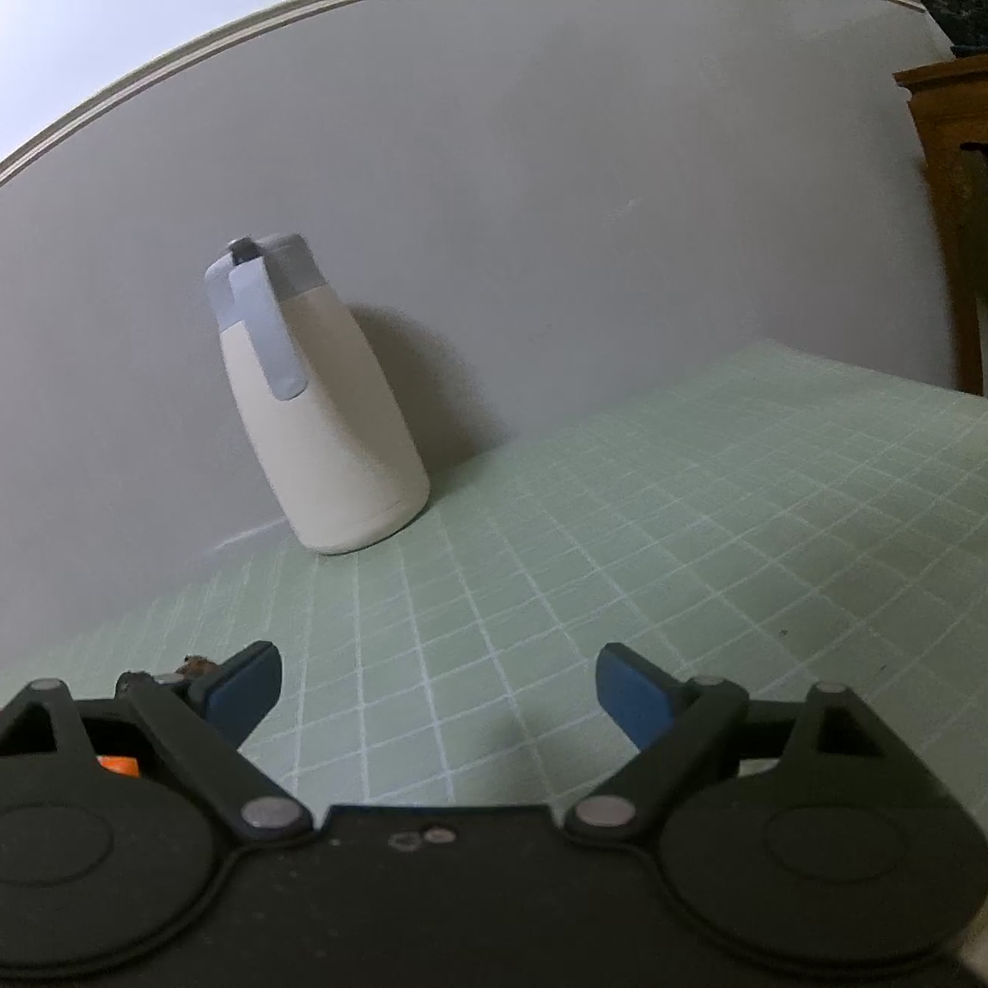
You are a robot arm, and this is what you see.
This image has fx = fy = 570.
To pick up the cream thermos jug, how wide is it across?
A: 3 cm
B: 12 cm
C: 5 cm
B
